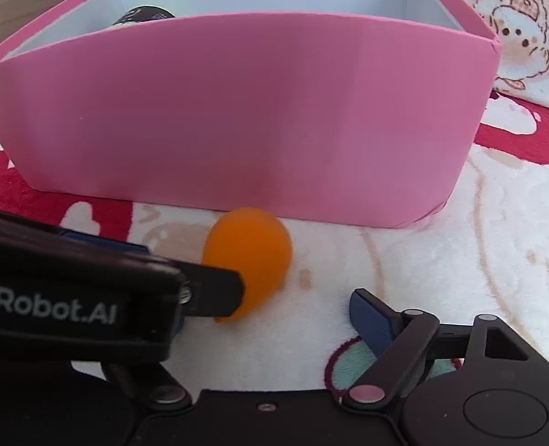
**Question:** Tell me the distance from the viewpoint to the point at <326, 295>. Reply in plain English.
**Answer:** The point at <326, 295> sits about 15.4 cm away.

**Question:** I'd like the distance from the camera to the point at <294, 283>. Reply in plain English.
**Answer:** Roughly 15.9 cm from the viewpoint.

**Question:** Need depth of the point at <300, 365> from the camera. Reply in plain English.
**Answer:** Approximately 13.3 cm.

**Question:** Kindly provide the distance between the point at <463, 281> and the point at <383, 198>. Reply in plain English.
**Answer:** 6.0 cm or so.

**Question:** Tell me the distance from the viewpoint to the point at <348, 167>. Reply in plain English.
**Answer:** Depth: 14.5 cm.

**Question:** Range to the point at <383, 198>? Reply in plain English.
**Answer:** About 15.5 cm.

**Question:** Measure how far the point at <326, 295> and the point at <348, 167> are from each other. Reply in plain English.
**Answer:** Around 5.9 cm, point to point.

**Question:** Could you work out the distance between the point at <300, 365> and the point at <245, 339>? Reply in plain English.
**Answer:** That's roughly 2.7 cm.

